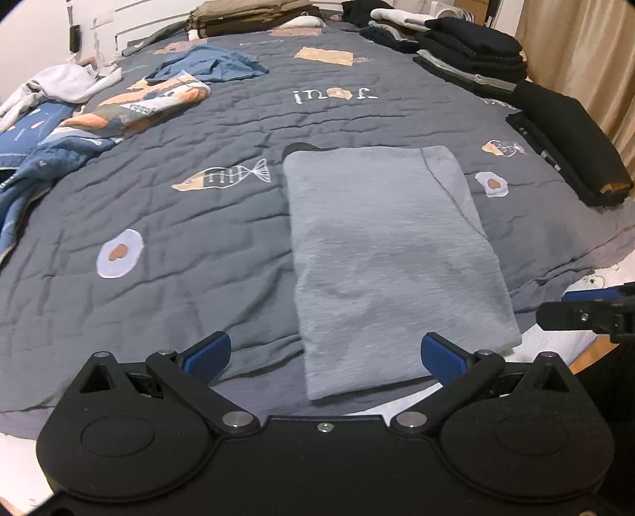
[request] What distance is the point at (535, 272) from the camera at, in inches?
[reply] 13.4 inches
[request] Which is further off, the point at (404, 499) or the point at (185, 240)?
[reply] The point at (185, 240)
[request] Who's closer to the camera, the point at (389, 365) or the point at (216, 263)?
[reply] The point at (389, 365)
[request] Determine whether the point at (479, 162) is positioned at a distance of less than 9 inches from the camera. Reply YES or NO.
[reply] NO
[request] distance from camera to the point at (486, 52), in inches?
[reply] 24.3 inches
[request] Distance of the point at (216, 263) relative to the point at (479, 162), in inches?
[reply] 18.8 inches
